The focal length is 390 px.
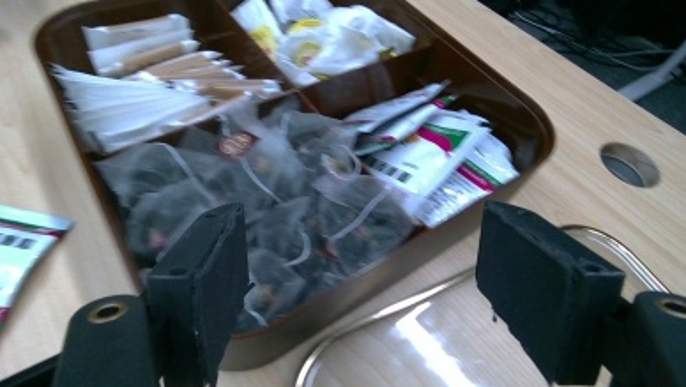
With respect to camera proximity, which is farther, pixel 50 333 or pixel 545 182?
pixel 545 182

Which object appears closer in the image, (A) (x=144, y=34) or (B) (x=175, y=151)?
(B) (x=175, y=151)

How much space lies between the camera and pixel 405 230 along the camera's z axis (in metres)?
0.194

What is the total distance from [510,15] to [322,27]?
1.733 m

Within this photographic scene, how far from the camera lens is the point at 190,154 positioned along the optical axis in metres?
0.200

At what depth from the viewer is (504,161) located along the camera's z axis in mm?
240

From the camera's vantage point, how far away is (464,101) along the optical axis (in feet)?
0.974

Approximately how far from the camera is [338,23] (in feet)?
0.936

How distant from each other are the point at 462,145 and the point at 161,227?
6.64 inches

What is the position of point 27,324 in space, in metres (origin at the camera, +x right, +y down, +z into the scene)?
(-0.163, 0.067, 0.190)

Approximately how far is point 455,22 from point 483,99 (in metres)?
0.187

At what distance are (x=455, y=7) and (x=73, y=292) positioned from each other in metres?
0.452

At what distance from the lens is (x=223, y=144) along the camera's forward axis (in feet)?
0.672

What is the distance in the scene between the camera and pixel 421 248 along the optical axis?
20.0cm

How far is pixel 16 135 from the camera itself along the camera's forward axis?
256mm

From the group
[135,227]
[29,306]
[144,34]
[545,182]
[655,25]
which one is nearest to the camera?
[135,227]

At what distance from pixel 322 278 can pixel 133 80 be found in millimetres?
189

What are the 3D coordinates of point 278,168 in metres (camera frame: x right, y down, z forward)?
(-0.033, -0.013, 0.198)

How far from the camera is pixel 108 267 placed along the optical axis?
0.213 meters

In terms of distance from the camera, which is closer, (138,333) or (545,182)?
(138,333)

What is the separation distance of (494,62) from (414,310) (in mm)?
280

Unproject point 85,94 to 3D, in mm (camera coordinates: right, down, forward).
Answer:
(-149, -57, 217)

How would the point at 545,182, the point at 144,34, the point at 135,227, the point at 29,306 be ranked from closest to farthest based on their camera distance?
the point at 135,227 < the point at 29,306 < the point at 144,34 < the point at 545,182
